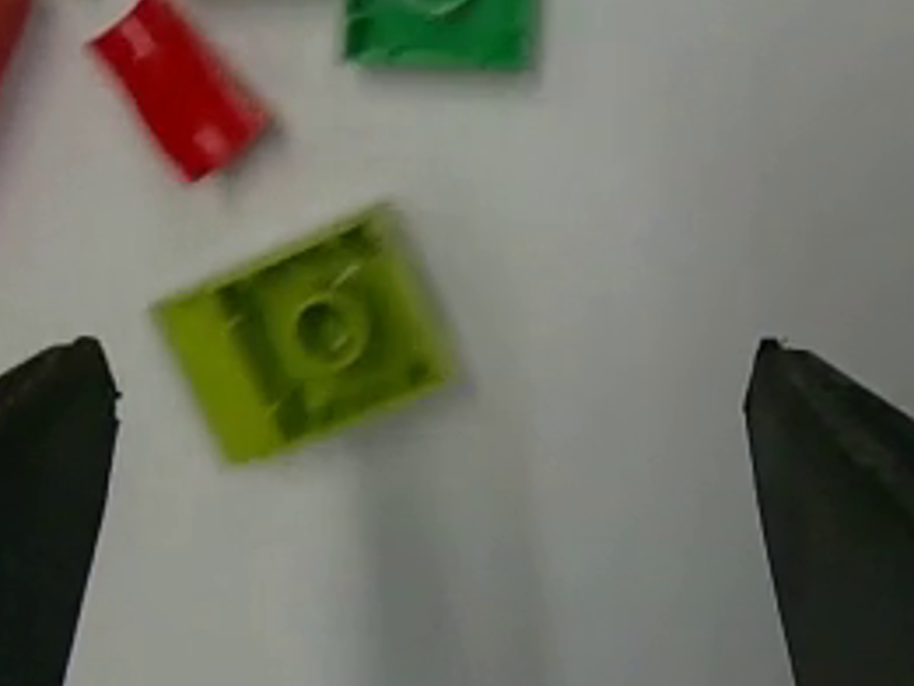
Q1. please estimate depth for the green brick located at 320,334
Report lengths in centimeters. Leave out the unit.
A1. 23.5

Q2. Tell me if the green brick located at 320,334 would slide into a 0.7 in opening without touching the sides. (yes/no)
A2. No

